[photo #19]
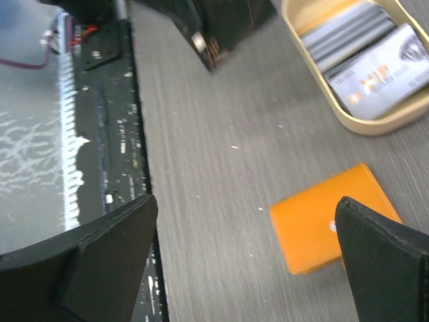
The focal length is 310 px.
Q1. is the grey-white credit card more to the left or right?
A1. right

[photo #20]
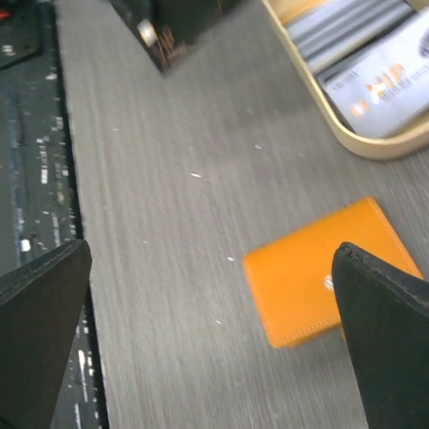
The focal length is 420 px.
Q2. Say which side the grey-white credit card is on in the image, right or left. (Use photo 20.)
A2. right

